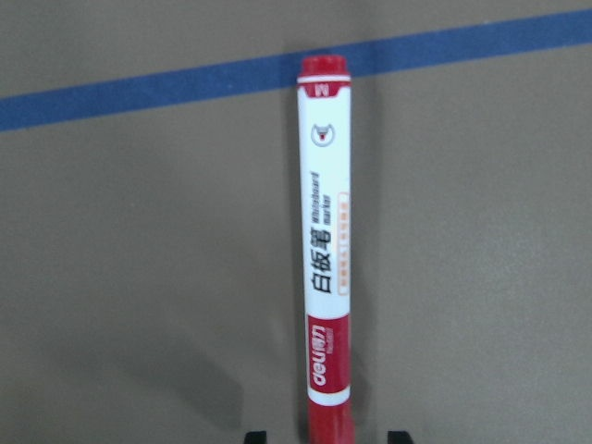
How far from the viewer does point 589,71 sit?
131mm

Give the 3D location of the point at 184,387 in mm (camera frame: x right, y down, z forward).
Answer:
(-42, 61, 161)

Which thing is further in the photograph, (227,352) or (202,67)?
(227,352)

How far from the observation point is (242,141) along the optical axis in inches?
5.31

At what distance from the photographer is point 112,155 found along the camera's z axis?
0.136m

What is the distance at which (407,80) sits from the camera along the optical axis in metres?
0.131

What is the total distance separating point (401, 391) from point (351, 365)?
2.2 centimetres

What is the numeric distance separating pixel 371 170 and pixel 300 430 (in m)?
0.105

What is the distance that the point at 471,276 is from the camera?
149mm

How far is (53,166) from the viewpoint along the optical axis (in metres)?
0.137

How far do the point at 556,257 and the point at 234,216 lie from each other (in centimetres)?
11.1

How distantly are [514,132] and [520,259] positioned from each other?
0.044 metres

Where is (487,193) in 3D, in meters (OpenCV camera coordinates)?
(0.063, -0.010, 0.141)

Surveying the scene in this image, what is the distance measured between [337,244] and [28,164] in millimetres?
101

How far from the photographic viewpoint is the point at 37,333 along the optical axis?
0.507 feet

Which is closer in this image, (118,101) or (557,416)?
(118,101)

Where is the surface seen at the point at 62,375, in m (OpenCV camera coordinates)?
(-0.087, 0.056, 0.160)

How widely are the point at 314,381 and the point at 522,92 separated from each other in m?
0.114

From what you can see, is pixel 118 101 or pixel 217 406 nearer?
pixel 118 101

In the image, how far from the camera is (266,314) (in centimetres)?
15.3

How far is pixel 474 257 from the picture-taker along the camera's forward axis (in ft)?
0.483
